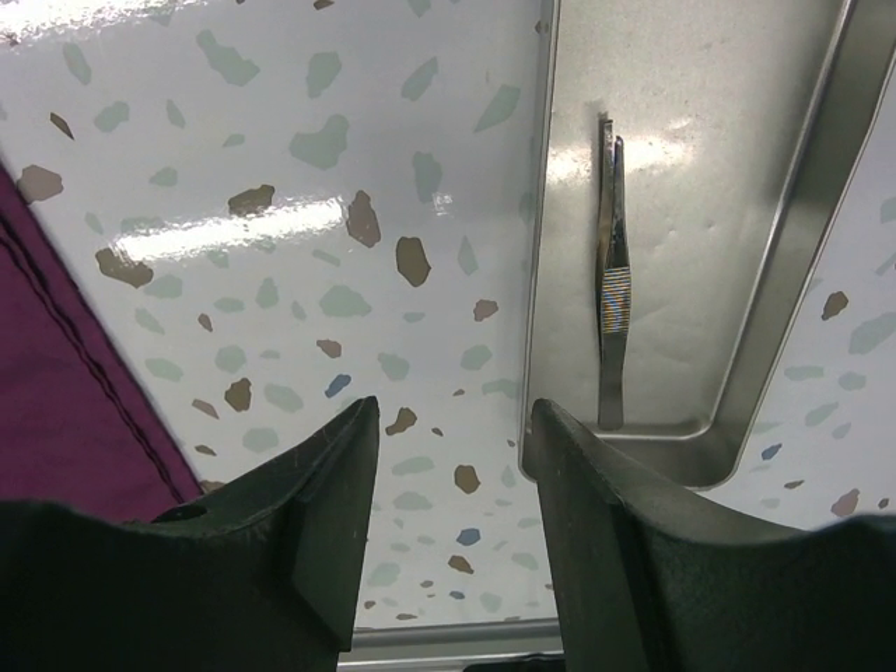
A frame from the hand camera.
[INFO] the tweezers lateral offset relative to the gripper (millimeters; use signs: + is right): 55
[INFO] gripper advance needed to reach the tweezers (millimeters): 63
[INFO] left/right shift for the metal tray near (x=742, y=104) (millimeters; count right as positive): 90
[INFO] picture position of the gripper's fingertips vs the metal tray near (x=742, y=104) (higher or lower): lower
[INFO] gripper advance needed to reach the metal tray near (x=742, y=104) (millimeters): 85
